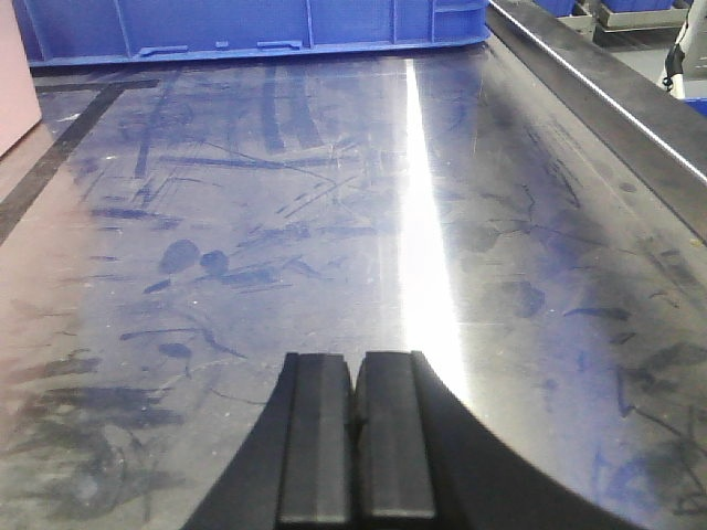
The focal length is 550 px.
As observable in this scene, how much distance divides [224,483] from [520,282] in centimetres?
16.5

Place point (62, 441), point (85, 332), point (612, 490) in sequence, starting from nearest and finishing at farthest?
point (612, 490) < point (62, 441) < point (85, 332)

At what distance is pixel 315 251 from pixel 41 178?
0.168 metres

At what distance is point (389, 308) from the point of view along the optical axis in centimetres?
20.5

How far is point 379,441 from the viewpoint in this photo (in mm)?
85

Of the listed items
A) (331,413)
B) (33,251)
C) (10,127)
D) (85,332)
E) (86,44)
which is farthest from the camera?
(86,44)

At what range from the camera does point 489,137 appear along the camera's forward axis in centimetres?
31.7

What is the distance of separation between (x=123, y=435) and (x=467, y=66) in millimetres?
348

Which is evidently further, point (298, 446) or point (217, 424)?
point (217, 424)

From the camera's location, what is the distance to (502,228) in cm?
24.5

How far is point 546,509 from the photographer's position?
0.212 feet

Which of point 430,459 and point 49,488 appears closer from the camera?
point 430,459

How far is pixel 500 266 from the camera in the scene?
0.223 m

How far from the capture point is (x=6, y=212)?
27.0 cm

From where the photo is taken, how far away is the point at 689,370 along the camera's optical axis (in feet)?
0.583

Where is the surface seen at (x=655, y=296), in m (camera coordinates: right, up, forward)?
(0.112, -0.019, 0.206)

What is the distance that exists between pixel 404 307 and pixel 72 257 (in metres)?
0.147

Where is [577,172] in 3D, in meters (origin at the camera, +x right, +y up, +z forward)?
(0.113, 0.037, 0.280)

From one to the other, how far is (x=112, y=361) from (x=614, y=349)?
0.172 meters

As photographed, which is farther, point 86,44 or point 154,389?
point 86,44

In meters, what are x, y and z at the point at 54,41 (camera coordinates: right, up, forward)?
(-0.232, 0.158, 0.426)

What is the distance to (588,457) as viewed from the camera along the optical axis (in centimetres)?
15.1

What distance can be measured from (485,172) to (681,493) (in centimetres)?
17.7
